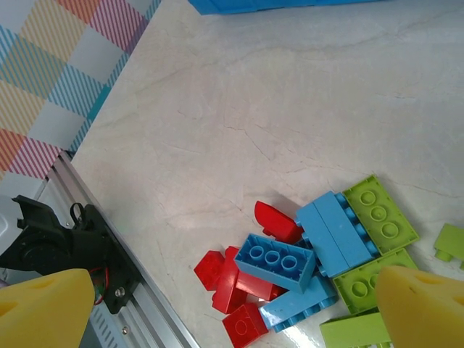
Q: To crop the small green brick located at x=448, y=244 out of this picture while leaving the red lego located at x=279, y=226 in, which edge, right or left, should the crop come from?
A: Right.
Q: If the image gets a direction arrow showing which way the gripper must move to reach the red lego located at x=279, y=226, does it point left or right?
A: Right.
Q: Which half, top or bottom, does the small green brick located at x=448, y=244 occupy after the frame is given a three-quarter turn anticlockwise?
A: Bottom.
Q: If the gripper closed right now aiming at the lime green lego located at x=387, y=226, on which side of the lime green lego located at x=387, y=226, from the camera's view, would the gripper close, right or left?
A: Left.
